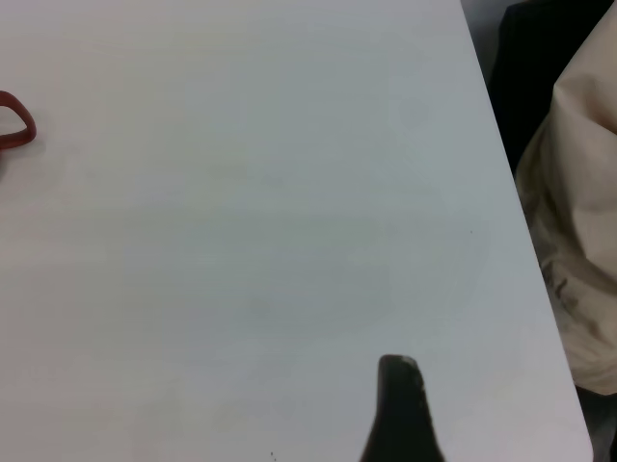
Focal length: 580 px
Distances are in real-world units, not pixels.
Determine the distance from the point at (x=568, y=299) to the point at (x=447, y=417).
approx. 28.5 centimetres
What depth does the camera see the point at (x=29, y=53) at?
approx. 59.9 centimetres
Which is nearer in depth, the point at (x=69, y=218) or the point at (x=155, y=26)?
the point at (x=69, y=218)
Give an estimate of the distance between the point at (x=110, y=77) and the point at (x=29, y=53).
approx. 8.6 centimetres
